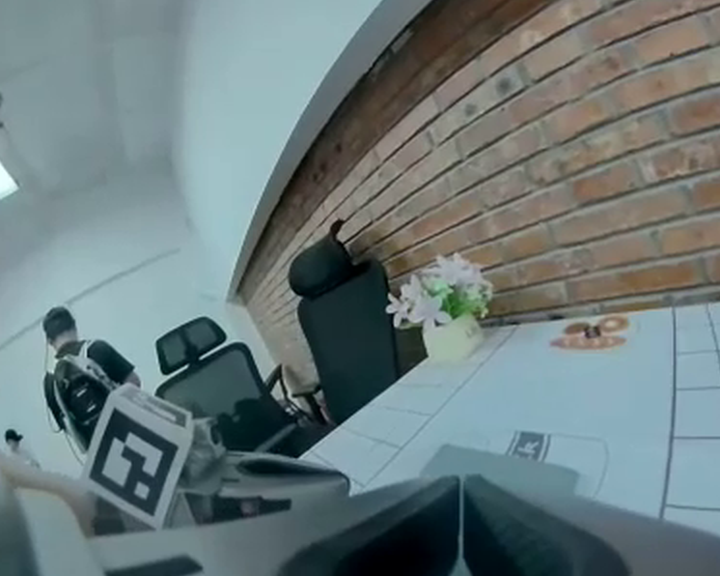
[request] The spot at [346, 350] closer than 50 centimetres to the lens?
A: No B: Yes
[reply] A
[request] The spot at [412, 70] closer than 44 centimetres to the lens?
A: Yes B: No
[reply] B
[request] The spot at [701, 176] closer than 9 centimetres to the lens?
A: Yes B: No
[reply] B
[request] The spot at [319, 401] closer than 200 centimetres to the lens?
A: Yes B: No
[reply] A
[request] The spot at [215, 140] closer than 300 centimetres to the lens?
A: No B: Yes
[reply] B
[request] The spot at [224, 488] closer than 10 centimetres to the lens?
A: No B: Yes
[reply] A
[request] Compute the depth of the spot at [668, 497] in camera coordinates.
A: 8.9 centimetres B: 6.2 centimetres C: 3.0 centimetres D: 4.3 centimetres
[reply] A
